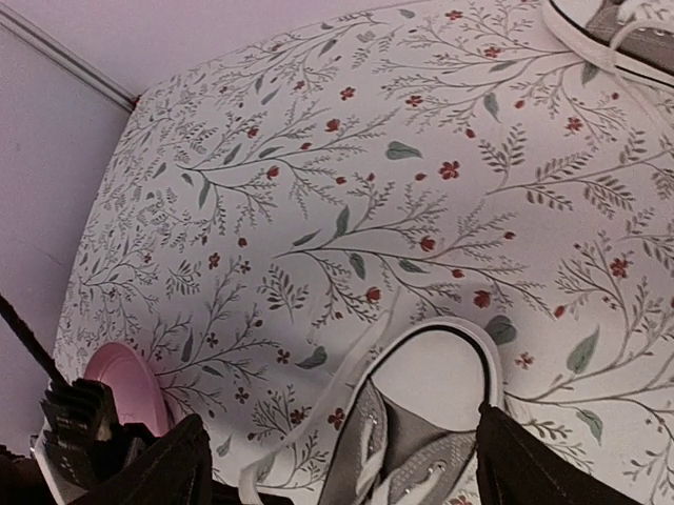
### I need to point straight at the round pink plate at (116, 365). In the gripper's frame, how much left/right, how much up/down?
270 mm left, then 194 mm down

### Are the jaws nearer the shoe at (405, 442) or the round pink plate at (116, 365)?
shoe

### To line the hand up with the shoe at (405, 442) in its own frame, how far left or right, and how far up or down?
34 mm right, then 76 mm down

